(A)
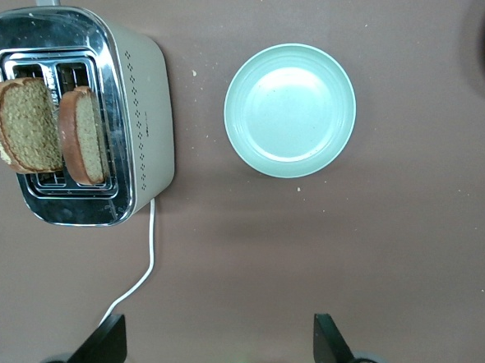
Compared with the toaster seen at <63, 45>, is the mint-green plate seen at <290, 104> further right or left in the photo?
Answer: right
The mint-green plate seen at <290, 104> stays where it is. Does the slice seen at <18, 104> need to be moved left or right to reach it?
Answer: right
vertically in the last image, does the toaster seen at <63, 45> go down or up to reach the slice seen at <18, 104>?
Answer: down
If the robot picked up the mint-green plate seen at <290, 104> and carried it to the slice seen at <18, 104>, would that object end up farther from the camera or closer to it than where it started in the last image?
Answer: closer
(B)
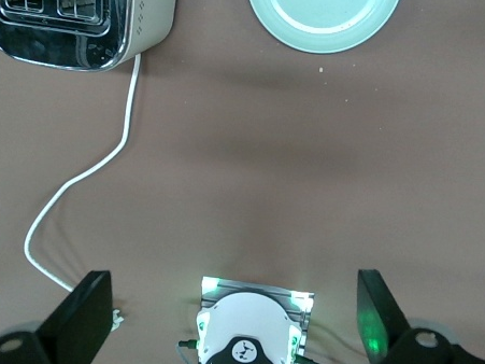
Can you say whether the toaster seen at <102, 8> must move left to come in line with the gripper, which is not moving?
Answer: No
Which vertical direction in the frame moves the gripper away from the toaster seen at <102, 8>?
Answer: down
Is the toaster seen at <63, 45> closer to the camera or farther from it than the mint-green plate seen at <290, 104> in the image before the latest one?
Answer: closer
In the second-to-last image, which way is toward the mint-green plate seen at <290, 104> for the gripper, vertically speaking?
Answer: up
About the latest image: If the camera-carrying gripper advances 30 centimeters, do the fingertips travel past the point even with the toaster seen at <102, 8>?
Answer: Yes
